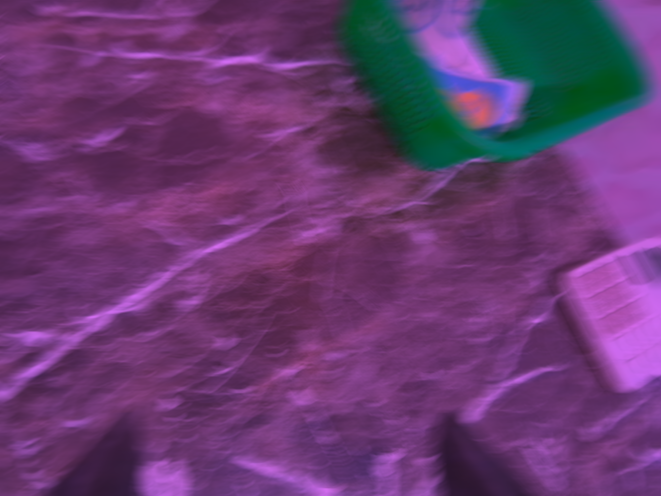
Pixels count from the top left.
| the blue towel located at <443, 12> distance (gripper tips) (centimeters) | 43 |
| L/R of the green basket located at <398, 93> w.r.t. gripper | right |
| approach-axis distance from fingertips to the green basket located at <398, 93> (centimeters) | 34 |
